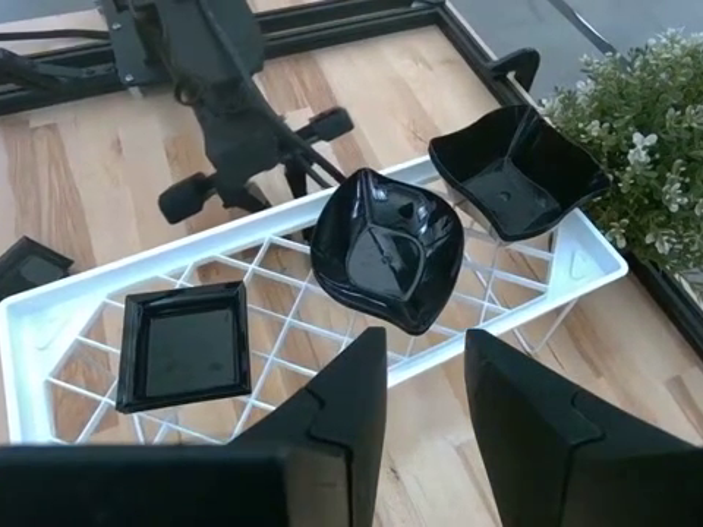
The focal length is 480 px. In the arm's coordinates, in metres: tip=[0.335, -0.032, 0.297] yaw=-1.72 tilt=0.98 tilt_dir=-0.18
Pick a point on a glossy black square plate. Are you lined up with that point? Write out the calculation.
Glossy black square plate: at (525, 174)
Where the gripper would land if it went straight down: (384, 524)
Offset right in the image: about 0.085 m
Offset up in the image: about 0.181 m
Image right, in the arm's axes = (cos(yaw), sin(yaw)) = (cos(-1.72), sin(-1.72)) = (-0.149, -0.989)
Image up, in the arm's axes = (-sin(yaw), cos(yaw)) = (0.989, -0.149)
Move = offset right * image right + offset up * image up = 0.085 * (-0.149, -0.989) + 0.181 * (0.989, -0.149) = (0.166, -0.111) m
New position = tip + move = (0.335, -0.032) + (0.166, -0.111) = (0.501, -0.143) m
Length of the move = sqrt(0.166^2 + (-0.111)^2) = 0.200 m
Lined up (within 0.02 m)? 0.200 >= 0.02, so no
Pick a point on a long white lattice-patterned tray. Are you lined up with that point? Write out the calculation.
Long white lattice-patterned tray: at (56, 343)
Where the gripper would land if it went straight down: (384, 524)
Offset right in the image: about -0.186 m
Offset up in the image: about 0.067 m
Image right, in the arm's axes = (cos(yaw), sin(yaw)) = (cos(-1.72), sin(-1.72)) = (-0.149, -0.989)
Image up, in the arm's axes = (-sin(yaw), cos(yaw)) = (0.989, -0.149)
Move = offset right * image right + offset up * image up = -0.186 * (-0.149, -0.989) + 0.067 * (0.989, -0.149) = (0.094, 0.174) m
New position = tip + move = (0.335, -0.032) + (0.094, 0.174) = (0.429, 0.142) m
Length of the move = sqrt(0.094^2 + 0.174^2) = 0.198 m
Lined up (within 0.02 m)? 0.198 >= 0.02, so no
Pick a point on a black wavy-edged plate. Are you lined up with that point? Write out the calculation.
Black wavy-edged plate: at (388, 236)
Where the gripper would land if it went straight down: (384, 524)
Offset right in the image: about -0.005 m
Offset up in the image: about 0.119 m
Image right, in the arm's axes = (cos(yaw), sin(yaw)) = (cos(-1.72), sin(-1.72)) = (-0.149, -0.989)
Image up, in the arm's axes = (-sin(yaw), cos(yaw)) = (0.989, -0.149)
Move = offset right * image right + offset up * image up = -0.005 * (-0.149, -0.989) + 0.119 * (0.989, -0.149) = (0.118, -0.013) m
New position = tip + move = (0.335, -0.032) + (0.118, -0.013) = (0.453, -0.045) m
Length of the move = sqrt(0.118^2 + (-0.013)^2) = 0.119 m
Lined up (within 0.02 m)? 0.119 >= 0.02, so no
